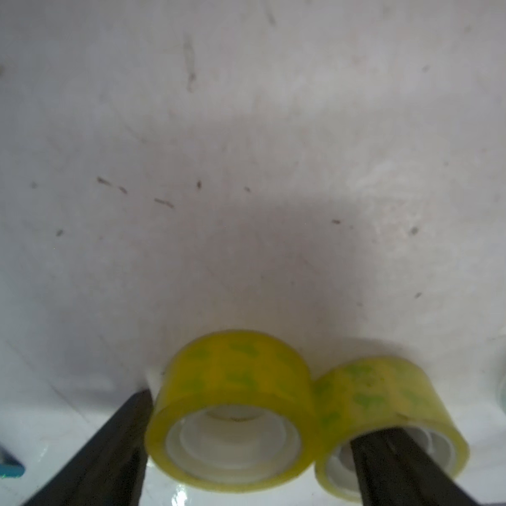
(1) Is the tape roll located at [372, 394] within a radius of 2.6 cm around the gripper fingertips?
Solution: no
